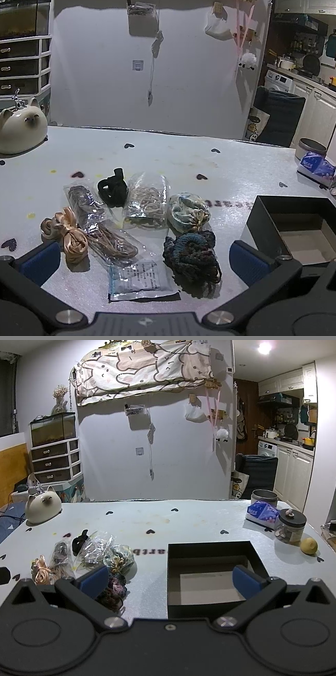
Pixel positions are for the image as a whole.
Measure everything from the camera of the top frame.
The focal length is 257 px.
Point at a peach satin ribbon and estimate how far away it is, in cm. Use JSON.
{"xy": [66, 234], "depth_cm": 37.4}
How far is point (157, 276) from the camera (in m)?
0.353
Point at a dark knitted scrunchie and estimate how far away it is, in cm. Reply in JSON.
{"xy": [191, 253], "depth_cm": 35.3}
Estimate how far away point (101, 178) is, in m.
0.566
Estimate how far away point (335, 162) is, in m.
1.744
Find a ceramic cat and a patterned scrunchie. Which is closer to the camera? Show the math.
Ceramic cat: pixel (18, 129), depth ≈ 59.1 cm
Patterned scrunchie: pixel (187, 208), depth ≈ 43.9 cm
Comparison: 43.9 < 59.1
Closer to the camera: patterned scrunchie
